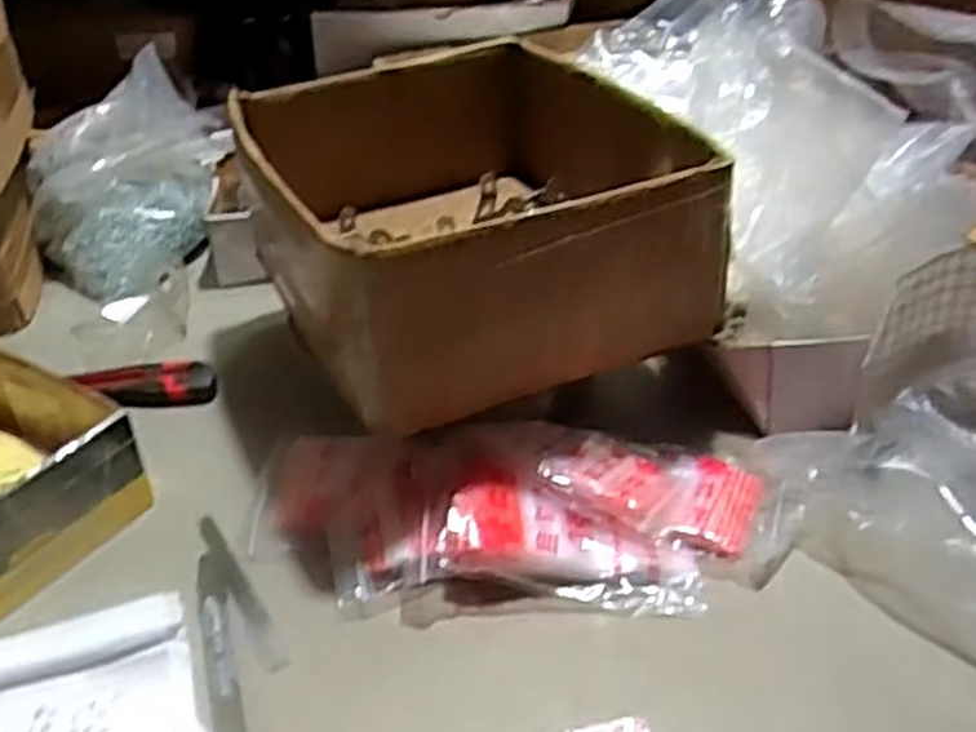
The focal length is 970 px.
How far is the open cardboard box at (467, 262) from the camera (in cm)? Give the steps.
Edge pixels: (261, 263), (732, 165)
Real size parallel to the image plane ~ 33.3 cm
Size in pixels = sqrt((732 - 261)**2 + (263 - 165)**2) = 481 px
Distance = focal length * real size / size in pixels = 970 * 33.3 / 481 = 67.2 cm
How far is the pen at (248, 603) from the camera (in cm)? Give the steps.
Edge pixels: (203, 516), (280, 669)
Real size parallel to the image plane ~ 10.0 cm
Size in pixels = sqrt((280 - 203)**2 + (669 - 516)**2) = 171 px
Distance = focal length * real size / size in pixels = 970 * 10.0 / 171 = 56.7 cm
